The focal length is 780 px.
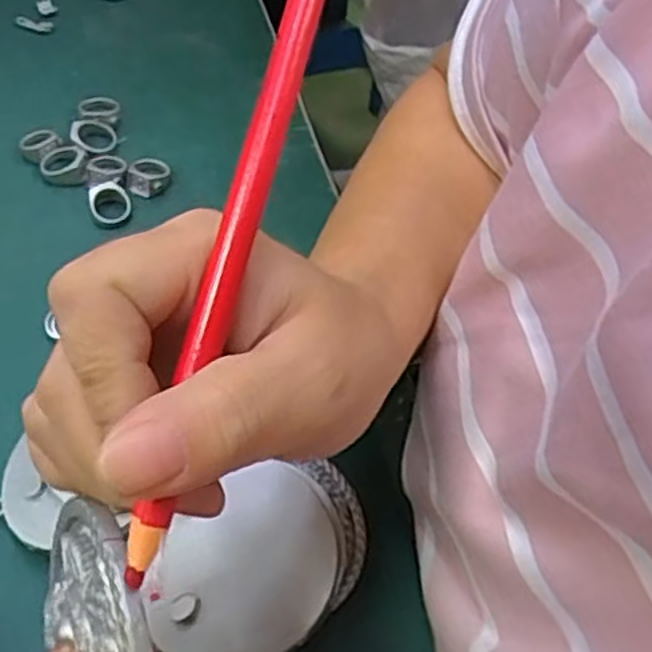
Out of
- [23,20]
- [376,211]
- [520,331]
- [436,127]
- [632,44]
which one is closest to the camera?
[632,44]

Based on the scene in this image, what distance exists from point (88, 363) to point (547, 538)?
0.438 feet

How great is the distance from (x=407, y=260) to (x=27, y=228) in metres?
0.235

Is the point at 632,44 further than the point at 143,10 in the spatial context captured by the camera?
No

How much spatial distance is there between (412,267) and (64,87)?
30.8cm

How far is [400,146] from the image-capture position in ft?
1.035

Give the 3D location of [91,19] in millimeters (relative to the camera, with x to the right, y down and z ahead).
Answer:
(-163, -214, 509)

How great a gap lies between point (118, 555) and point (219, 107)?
35.3 cm

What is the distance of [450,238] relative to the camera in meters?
0.287

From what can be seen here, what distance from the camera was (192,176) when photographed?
43.2 cm

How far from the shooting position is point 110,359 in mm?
163

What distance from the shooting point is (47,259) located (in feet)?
1.287

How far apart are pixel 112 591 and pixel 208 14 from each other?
0.454m

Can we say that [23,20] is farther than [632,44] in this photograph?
Yes

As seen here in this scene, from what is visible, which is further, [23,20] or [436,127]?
[23,20]

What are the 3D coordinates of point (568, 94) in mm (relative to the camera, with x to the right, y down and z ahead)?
(65, -63, 210)

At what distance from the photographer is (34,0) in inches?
19.97

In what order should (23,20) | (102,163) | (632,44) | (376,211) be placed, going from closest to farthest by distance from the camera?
(632,44) → (376,211) → (102,163) → (23,20)

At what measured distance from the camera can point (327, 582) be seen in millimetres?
274

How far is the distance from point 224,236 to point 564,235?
0.097m

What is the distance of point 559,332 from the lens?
0.230 meters

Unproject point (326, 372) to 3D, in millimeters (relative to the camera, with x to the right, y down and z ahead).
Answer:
(0, 10, 185)

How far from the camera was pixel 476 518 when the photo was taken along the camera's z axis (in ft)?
0.807
